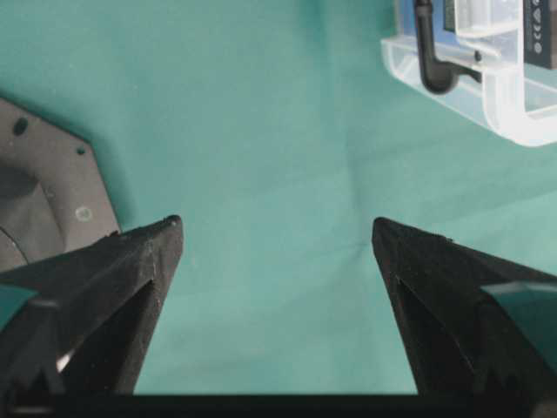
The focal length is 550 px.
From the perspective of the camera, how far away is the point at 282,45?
0.387m

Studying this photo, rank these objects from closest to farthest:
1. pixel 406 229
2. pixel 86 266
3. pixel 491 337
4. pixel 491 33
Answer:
pixel 491 337 < pixel 86 266 < pixel 406 229 < pixel 491 33

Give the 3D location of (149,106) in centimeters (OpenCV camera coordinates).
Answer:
(-8.3, -6.8, 38.5)

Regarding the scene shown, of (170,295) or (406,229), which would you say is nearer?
(406,229)

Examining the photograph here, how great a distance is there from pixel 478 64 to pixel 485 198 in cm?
22.4

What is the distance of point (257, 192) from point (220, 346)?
0.144 metres

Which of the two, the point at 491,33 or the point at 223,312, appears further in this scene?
the point at 223,312

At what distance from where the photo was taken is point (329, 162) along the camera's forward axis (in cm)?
42.7

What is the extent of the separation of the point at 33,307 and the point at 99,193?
309 millimetres

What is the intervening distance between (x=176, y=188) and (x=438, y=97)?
19.5 centimetres

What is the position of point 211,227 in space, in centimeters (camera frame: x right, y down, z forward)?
(-4.5, 1.8, 43.0)

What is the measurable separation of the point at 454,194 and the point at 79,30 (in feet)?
1.029

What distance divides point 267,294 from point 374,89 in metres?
0.187

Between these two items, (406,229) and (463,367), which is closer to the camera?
(463,367)

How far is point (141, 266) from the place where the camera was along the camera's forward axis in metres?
0.133

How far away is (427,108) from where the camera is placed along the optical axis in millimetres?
426

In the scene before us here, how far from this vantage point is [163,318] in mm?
455

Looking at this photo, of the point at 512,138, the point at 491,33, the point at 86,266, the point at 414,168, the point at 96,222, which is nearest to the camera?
the point at 86,266

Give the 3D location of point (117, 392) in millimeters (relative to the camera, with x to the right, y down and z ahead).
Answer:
(-34, 42, 124)

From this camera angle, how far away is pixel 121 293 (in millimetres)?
121

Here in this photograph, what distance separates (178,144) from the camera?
1.312 feet

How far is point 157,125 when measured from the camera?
39.2 centimetres

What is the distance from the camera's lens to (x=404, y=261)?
5.18 inches
